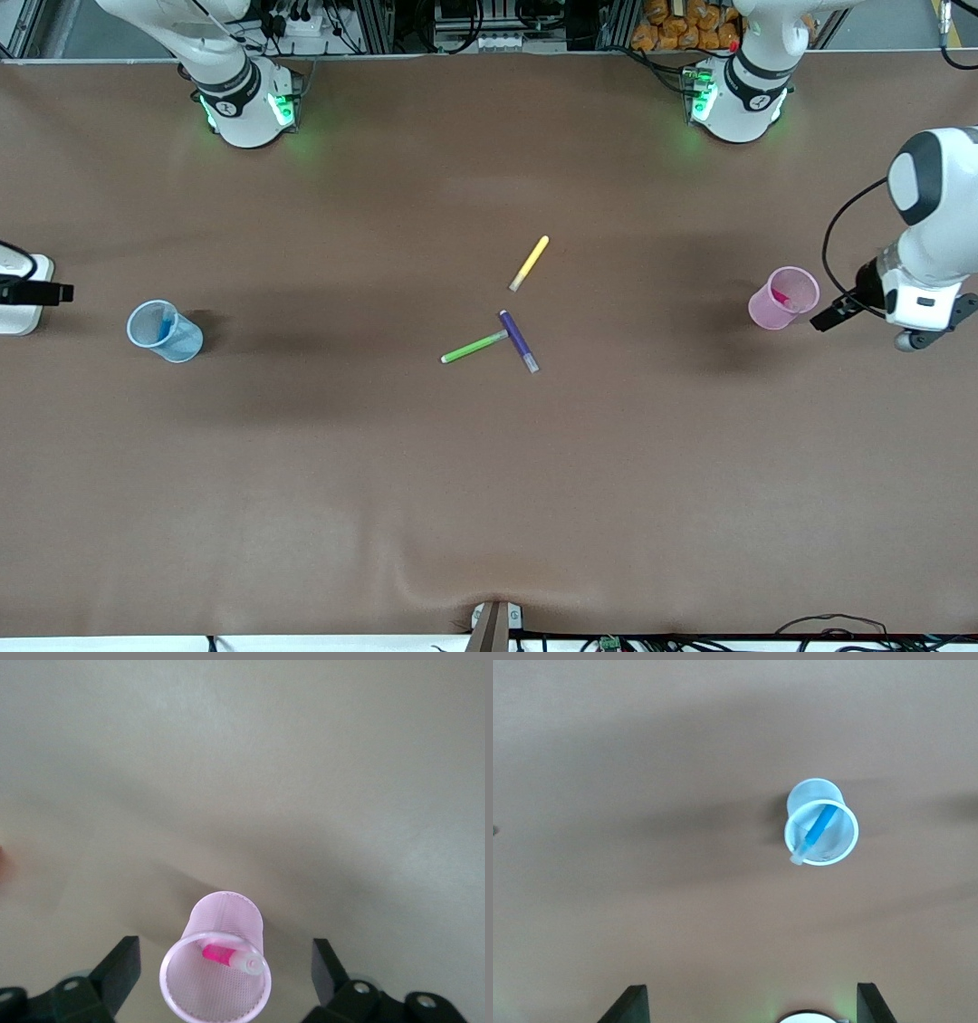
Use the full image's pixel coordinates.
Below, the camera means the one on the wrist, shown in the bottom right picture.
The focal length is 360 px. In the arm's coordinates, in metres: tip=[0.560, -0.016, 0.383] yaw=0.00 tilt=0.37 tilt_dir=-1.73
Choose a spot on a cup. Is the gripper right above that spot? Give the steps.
Cup: pixel (847, 822)
Going straight down, the gripper lands at: (781, 778)
Offset right in the image ≈ 0.089 m
Offset up in the image ≈ -0.043 m
Image right, in the arm's axes = (cos(yaw), sin(yaw)) = (cos(0.00), sin(0.00)) = (1.000, 0.000)
Image up, in the arm's axes = (-sin(yaw), cos(yaw)) = (0.000, 1.000)
Move = offset right × image right + offset up × image up = 0.089 × (1.000, 0.000) + (-0.043) × (0.000, 1.000) = (0.089, -0.043) m
New position = tip + move = (0.560, -0.016) + (0.089, -0.043) = (0.649, -0.059) m
Length of the move = √(0.089² + (-0.043)²) = 0.099 m
Lined up (within 0.02 m)? 0.099 ≥ 0.02, so no
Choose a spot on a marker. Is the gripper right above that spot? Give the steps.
Marker: pixel (819, 827)
Going straight down, the gripper lands at: (781, 778)
Offset right in the image ≈ 0.054 m
Offset up in the image ≈ -0.050 m
Image right, in the arm's axes = (cos(yaw), sin(yaw)) = (cos(0.00), sin(0.00)) = (1.000, 0.000)
Image up, in the arm's axes = (-sin(yaw), cos(yaw)) = (0.000, 1.000)
Move = offset right × image right + offset up × image up = 0.054 × (1.000, 0.000) + (-0.050) × (0.000, 1.000) = (0.054, -0.050) m
New position = tip + move = (0.560, -0.016) + (0.054, -0.050) = (0.614, -0.066) m
Length of the move = √(0.054² + (-0.050)²) = 0.074 m
Lined up (within 0.02 m)? 0.074 ≥ 0.02, so no
